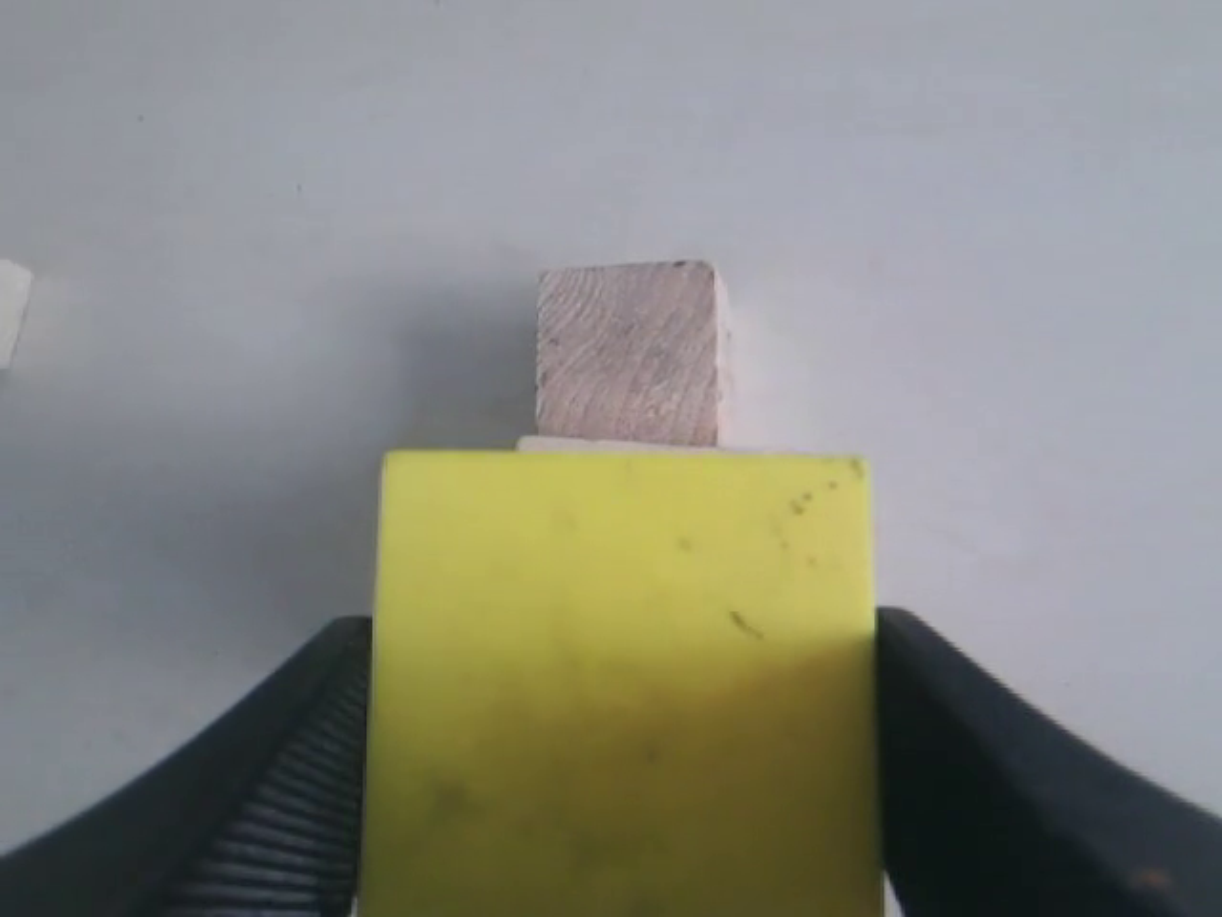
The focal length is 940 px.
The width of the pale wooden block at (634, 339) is 5.2 centimetres.
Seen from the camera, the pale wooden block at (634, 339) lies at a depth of 25.3 centimetres.
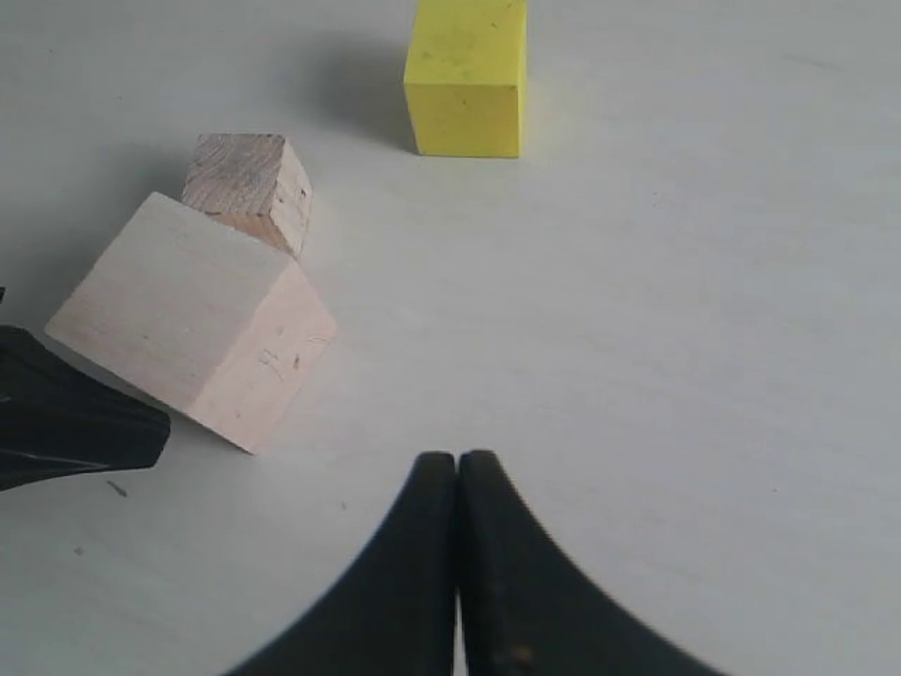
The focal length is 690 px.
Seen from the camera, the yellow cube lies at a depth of 35.9 centimetres.
